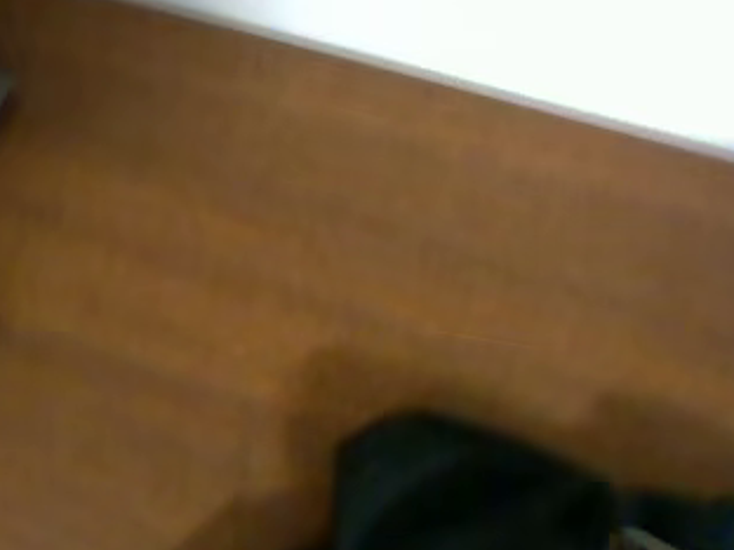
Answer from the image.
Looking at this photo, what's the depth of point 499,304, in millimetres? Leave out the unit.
310
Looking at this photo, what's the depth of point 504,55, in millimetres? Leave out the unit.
306
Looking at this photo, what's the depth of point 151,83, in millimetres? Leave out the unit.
321
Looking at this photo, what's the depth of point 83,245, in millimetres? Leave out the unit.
295
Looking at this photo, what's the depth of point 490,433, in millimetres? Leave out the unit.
293
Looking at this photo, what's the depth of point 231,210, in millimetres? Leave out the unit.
308
